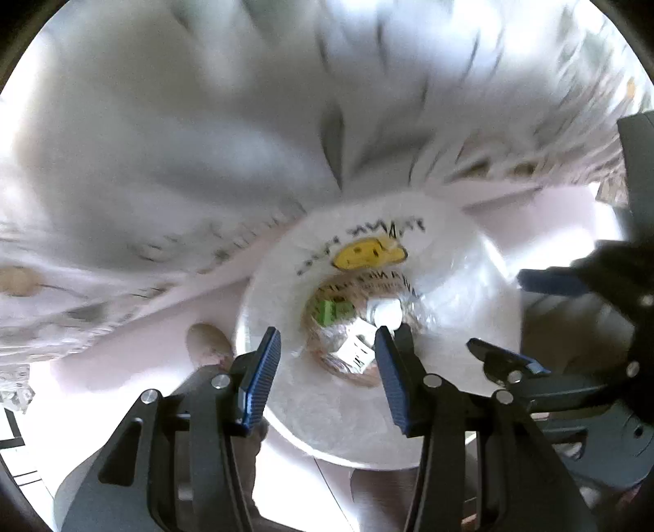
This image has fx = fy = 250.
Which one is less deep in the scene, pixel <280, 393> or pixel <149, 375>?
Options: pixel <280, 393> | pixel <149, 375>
pixel <280, 393>
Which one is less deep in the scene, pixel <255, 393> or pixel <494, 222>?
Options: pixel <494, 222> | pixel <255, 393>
pixel <255, 393>
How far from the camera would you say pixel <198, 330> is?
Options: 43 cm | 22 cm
43 cm
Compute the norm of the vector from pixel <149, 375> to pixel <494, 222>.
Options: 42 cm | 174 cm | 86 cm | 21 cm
86 cm
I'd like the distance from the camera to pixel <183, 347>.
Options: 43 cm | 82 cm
43 cm
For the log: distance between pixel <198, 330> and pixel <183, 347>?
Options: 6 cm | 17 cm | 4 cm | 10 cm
6 cm
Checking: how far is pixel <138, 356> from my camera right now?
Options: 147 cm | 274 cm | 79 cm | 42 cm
42 cm
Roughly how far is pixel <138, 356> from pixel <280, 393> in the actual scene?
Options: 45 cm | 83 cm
45 cm
